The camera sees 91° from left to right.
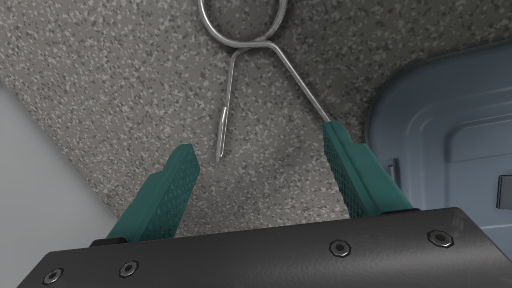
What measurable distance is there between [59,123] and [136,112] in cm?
8.5

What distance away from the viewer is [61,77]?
8.75 inches

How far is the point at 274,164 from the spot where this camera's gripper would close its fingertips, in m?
0.07

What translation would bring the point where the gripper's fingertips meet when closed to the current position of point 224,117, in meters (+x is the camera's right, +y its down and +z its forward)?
(-0.026, -0.023, 0.046)

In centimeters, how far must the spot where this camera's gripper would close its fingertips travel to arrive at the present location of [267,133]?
6.1

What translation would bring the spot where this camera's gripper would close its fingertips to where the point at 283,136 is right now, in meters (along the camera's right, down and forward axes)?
(0.022, -0.008, 0.059)

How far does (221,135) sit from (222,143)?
15 mm

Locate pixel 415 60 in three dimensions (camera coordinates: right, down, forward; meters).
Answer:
(0.109, -0.057, 0.173)

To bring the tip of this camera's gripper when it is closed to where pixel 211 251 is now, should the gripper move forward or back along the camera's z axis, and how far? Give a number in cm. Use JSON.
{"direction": "back", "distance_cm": 9.1}

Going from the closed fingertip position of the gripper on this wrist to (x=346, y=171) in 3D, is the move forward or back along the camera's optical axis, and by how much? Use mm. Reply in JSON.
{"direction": "back", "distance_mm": 52}

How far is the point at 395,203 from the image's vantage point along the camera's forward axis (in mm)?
80

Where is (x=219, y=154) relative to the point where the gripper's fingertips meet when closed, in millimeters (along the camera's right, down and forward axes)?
(-31, 7, 57)

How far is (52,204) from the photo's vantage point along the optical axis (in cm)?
23.7

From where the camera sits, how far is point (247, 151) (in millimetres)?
223

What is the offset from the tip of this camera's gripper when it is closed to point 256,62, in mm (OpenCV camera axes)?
(-1, -63, 37)

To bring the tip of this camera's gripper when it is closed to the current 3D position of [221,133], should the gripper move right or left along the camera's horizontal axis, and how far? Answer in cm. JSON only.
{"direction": "left", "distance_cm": 2.9}

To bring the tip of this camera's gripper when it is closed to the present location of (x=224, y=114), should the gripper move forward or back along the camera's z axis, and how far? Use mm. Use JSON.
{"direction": "forward", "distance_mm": 45}

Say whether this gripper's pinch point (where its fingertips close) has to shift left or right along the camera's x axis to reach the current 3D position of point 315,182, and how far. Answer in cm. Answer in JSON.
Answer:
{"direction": "right", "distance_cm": 5.2}

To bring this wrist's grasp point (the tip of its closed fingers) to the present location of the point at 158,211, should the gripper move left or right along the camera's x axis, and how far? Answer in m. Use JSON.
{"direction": "left", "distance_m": 0.041}

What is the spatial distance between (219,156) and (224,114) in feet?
0.12
